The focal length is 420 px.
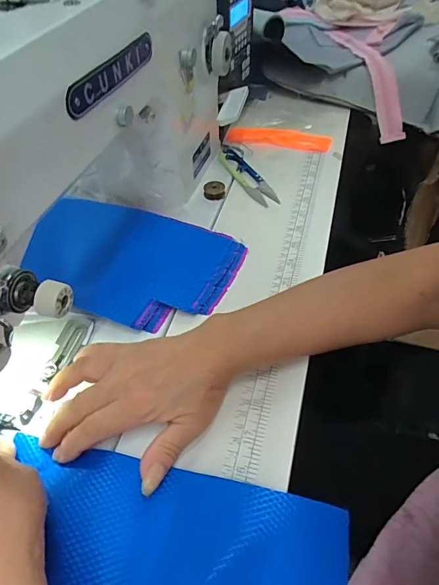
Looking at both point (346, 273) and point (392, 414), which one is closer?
point (346, 273)

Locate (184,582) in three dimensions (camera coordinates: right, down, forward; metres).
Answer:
(-0.019, 0.159, 0.228)

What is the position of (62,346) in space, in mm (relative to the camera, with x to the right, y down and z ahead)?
(-133, 45, 351)

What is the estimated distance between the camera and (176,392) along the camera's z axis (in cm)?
28.1

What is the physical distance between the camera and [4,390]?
1.066 feet

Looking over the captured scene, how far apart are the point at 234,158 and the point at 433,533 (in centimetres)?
45.5

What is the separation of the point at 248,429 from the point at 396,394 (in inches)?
24.04

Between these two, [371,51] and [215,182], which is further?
[371,51]

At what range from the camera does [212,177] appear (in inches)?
19.18

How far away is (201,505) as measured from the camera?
0.255m

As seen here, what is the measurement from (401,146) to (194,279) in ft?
1.453

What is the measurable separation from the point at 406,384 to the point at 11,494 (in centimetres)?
74.8

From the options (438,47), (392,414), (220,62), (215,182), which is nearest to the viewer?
(220,62)

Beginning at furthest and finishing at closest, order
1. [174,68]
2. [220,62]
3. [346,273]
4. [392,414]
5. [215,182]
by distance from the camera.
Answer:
[392,414] > [215,182] > [220,62] > [174,68] > [346,273]

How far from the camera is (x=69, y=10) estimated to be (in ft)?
0.837

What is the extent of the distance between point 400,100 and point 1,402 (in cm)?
60.2

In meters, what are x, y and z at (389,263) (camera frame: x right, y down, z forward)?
(0.129, -0.022, 0.316)

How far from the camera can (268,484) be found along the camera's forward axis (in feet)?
0.896

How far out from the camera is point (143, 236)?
0.394 m

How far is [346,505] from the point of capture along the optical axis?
1.372 feet

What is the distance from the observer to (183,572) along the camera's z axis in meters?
0.231

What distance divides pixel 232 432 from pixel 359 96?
1.650 ft

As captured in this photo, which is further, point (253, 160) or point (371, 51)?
point (371, 51)
